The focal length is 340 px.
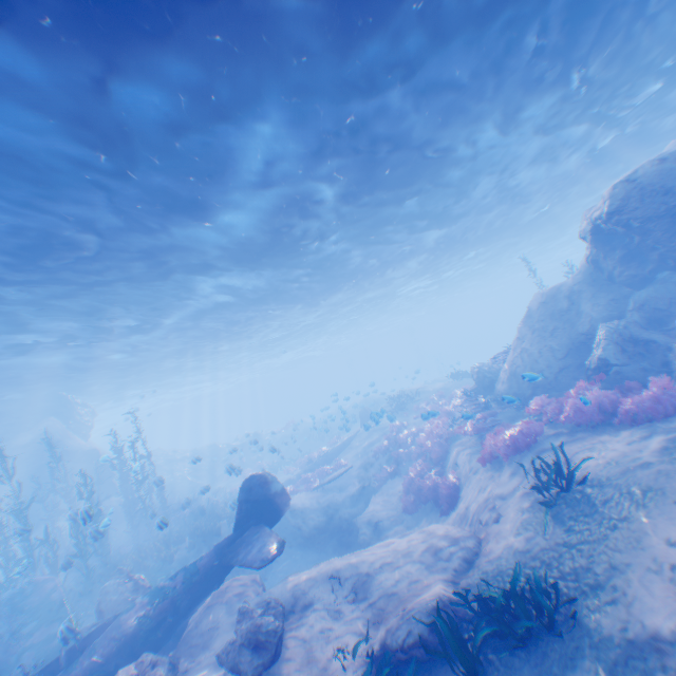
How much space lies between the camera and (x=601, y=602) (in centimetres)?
512

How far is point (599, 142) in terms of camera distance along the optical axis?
17.9 meters

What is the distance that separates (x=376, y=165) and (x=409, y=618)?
44.2 ft

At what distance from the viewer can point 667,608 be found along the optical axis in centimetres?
452

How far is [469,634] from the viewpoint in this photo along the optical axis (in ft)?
20.1

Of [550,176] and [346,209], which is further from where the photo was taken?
[550,176]

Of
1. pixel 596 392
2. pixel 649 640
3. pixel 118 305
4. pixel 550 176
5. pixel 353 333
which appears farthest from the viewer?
pixel 353 333

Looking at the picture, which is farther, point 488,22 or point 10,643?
point 10,643

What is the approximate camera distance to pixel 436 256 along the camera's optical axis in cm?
2856

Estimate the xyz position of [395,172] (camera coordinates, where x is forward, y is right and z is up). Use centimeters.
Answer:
(1377, 234, 673)

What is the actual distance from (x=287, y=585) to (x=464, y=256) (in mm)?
30175

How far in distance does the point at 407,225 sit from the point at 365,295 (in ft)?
46.0

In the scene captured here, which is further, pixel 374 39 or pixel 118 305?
pixel 118 305

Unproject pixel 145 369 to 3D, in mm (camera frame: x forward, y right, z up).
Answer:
(30906, -17626, -2849)

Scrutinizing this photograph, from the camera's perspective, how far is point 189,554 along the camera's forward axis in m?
16.5

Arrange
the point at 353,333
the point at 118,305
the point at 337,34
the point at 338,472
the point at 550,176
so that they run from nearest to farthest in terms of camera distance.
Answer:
the point at 337,34 < the point at 118,305 < the point at 338,472 < the point at 550,176 < the point at 353,333

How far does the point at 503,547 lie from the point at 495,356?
1267 centimetres

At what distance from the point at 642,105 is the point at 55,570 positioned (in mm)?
32912

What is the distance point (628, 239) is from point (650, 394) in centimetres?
594

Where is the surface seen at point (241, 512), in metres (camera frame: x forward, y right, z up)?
(10.81, -3.09, -5.59)

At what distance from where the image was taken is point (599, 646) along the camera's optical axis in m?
4.70

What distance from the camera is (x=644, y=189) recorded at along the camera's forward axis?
1038 centimetres

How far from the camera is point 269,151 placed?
1018 centimetres
